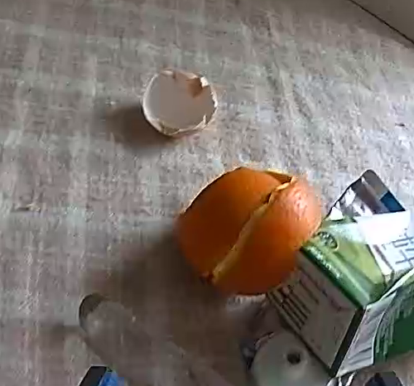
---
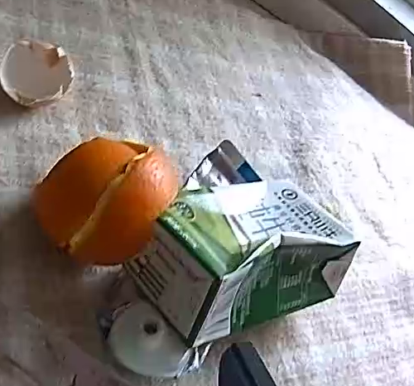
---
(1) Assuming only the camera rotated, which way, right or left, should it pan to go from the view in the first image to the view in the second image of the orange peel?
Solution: right
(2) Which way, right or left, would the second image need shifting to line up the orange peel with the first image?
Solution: right
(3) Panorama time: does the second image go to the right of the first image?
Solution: yes
